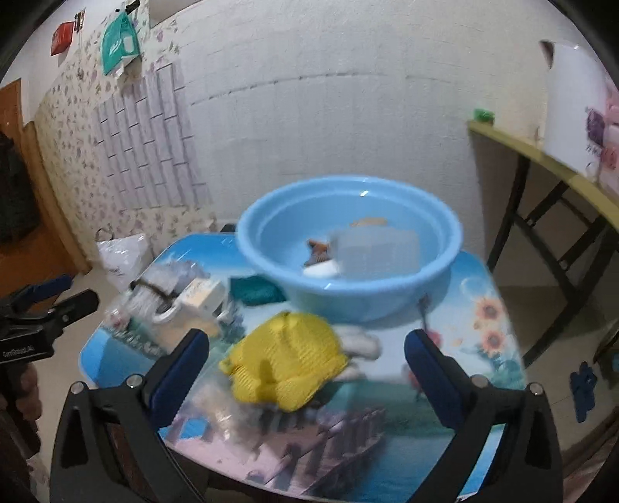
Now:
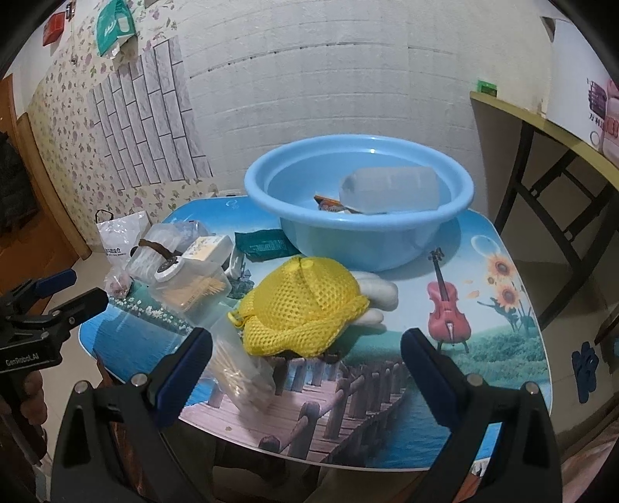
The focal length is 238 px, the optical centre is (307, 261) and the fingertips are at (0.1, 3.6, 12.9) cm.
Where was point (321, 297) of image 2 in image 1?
[302, 356]
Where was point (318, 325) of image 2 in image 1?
[299, 382]
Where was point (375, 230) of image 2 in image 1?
[357, 296]
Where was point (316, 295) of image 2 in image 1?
[298, 355]
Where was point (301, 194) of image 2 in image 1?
[294, 239]
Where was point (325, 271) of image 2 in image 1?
[307, 332]
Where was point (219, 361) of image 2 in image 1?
[211, 402]
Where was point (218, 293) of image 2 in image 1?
[211, 339]
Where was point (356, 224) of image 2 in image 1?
[338, 291]
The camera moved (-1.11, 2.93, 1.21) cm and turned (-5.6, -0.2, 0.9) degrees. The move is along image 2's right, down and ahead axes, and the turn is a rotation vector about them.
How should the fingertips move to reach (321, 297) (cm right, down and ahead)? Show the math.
Match in image 1: (302, 356)
Lens distortion: too large to triangulate
Depth by eye ≈ 15.7 cm
Right of the camera = (x - centre x) × depth / focal length = (321 - 307) × 15.7 / 238 = 0.9 cm
Down from the camera = (y - centre y) × depth / focal length = (297 - 261) × 15.7 / 238 = 2.4 cm
From the fingertips = (right, down, depth) - fingertips = (0.9, 2.4, 15.7) - (0.1, 3.6, 12.9) = (0.8, -1.2, 2.8) cm
Between the fingers? no
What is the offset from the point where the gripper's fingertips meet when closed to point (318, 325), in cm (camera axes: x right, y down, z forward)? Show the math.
Match in image 1: (299, 382)
Lens distortion: too large to triangulate
Depth by eye ≈ 14.2 cm
Right of the camera ≈ 0.7 cm
Down from the camera ≈ 4.0 cm
From the fingertips = (right, down, depth) - fingertips = (0.7, 4.0, 14.2) - (0.1, 3.6, 12.9) = (0.6, 0.4, 1.3) cm
Between the fingers? maybe
